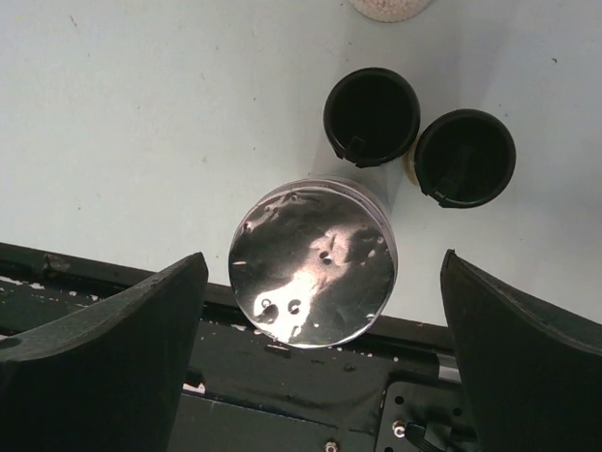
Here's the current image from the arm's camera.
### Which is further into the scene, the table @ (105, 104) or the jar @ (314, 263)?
It would be the table.

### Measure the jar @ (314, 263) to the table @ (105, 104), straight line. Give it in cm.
I'd say 23.7 centimetres.

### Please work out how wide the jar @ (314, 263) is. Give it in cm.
The jar @ (314, 263): about 5.9 centimetres.

